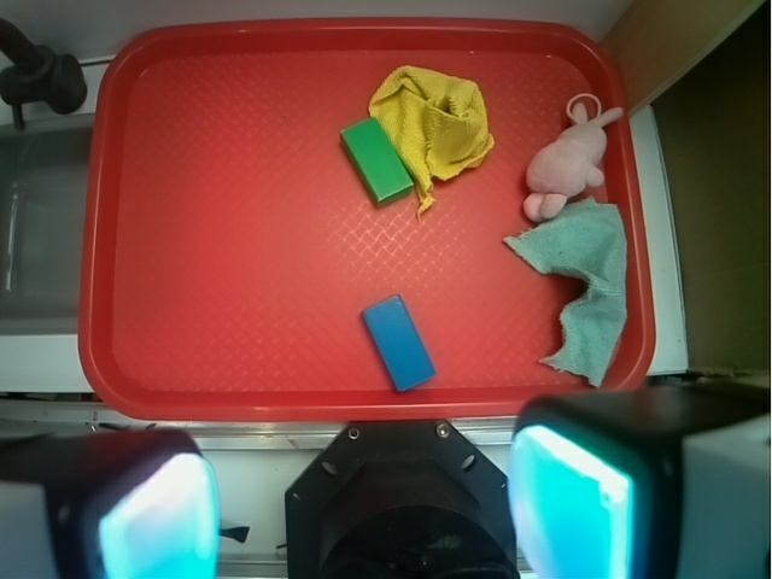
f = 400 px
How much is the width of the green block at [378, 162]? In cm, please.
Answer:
3.1 cm
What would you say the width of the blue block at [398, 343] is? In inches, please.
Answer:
1.2 in
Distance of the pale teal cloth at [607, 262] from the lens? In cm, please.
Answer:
27.3 cm
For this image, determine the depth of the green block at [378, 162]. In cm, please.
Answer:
29.1 cm
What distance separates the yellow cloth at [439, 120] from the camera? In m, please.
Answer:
0.277 m
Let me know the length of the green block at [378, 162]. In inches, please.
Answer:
2.5 in
